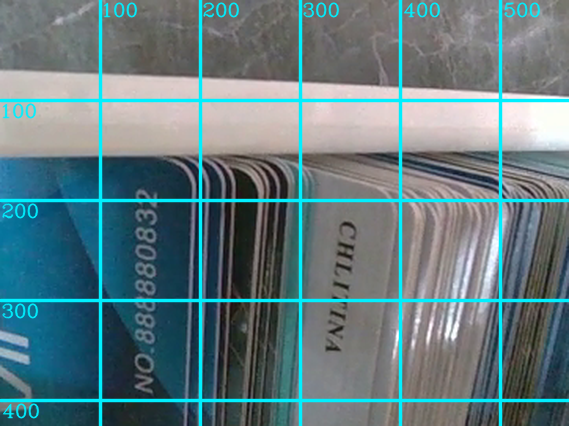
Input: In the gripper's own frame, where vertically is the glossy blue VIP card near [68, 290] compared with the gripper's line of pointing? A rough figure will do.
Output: I'd say 27mm up.
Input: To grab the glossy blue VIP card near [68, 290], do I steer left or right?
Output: The glossy blue VIP card near [68, 290]? left.
